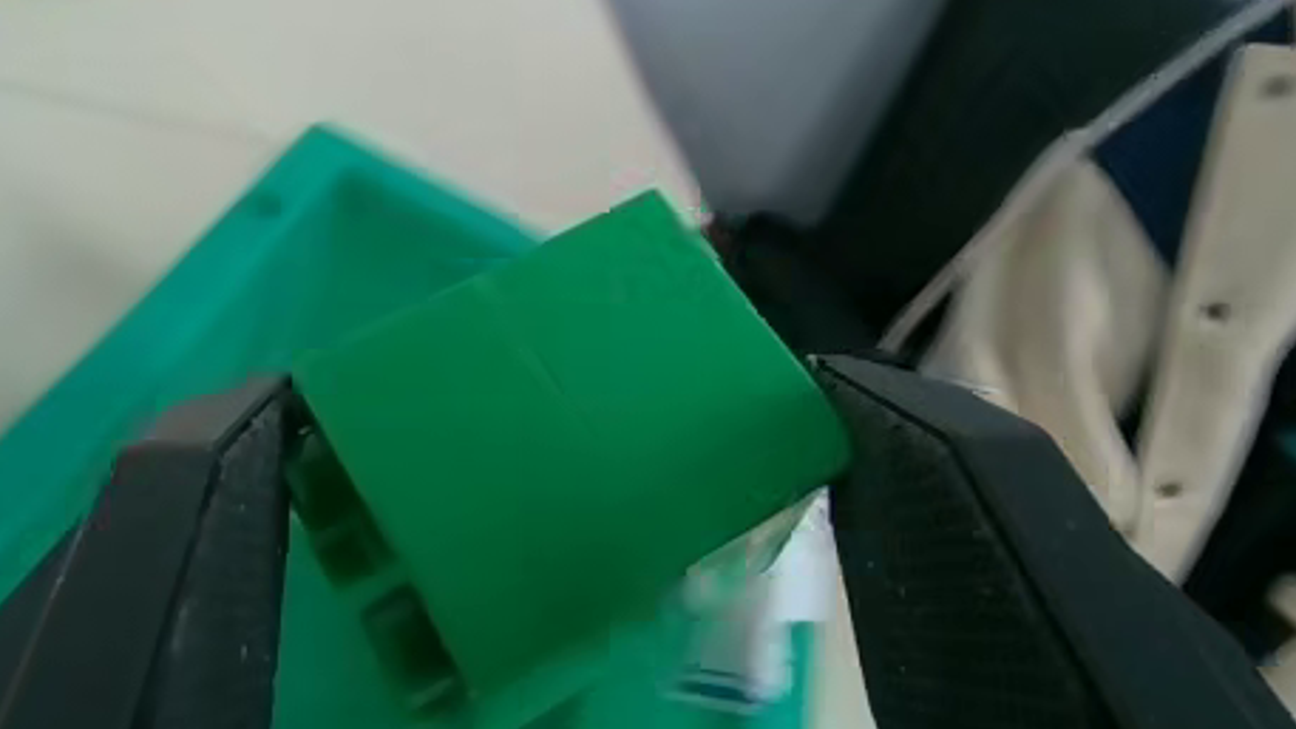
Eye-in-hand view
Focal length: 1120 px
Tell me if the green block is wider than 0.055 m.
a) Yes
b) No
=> b
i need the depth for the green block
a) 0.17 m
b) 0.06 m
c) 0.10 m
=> c
